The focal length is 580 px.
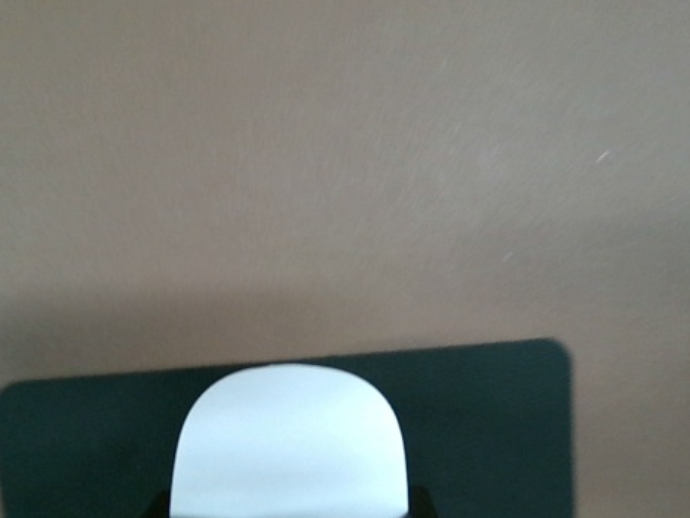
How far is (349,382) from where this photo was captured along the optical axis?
5.83 inches

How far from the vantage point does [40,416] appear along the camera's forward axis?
190 millimetres

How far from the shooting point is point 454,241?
0.21 meters

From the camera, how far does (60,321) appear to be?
0.19 metres

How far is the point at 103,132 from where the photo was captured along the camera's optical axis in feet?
0.63

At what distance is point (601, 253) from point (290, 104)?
12.5 centimetres

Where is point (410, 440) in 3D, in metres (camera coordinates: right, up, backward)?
(0.024, -0.066, -0.206)

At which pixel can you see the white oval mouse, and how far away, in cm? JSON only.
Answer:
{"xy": [291, 471], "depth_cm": 14.0}

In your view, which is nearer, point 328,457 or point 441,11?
point 328,457

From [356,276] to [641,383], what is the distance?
4.61 inches

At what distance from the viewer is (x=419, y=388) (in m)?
0.21

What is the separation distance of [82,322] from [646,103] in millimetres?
215

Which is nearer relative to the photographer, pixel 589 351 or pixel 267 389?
pixel 267 389

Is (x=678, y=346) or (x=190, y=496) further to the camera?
(x=678, y=346)

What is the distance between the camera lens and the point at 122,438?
0.19 meters

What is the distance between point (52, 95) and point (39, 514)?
5.62 inches

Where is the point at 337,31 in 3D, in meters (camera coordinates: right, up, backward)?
(-0.003, 0.077, -0.201)

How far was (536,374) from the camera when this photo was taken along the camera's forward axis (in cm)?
21.2
